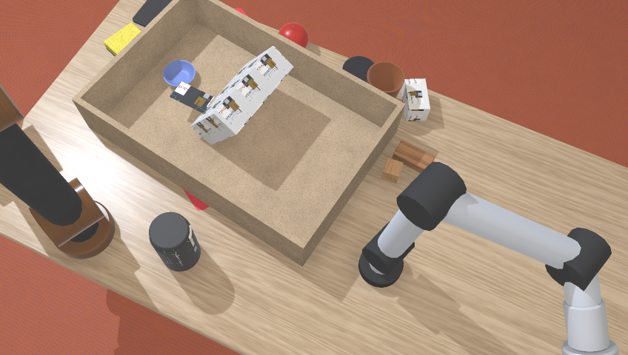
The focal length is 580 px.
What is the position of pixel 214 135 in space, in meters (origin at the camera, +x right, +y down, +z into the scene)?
(-0.219, -0.092, 1.278)

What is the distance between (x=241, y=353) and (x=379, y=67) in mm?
695

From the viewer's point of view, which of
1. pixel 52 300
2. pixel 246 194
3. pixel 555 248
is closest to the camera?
pixel 555 248

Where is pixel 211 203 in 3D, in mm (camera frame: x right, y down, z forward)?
(-220, 55, 1247)

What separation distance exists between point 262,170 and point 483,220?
0.600 metres

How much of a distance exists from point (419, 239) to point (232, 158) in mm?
456

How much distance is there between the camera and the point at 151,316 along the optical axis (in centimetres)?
185.6

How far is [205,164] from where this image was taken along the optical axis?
131.9cm

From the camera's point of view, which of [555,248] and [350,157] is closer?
[555,248]

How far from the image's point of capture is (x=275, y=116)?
4.527 ft

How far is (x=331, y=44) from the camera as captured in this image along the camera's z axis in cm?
234.9

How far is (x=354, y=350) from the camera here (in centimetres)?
115.5

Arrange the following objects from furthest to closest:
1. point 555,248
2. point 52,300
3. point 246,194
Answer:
point 52,300
point 246,194
point 555,248

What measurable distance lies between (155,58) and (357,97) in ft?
1.654

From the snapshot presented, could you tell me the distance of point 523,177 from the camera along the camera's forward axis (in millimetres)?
1335

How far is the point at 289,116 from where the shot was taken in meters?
1.381

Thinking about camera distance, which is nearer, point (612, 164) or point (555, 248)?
point (555, 248)

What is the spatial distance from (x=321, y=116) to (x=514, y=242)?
0.635 meters

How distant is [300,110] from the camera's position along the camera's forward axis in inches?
54.69

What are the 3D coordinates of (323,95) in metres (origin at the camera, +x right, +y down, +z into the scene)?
(0.024, -0.199, 1.410)

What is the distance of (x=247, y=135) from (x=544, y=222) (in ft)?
2.291

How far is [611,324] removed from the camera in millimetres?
1194
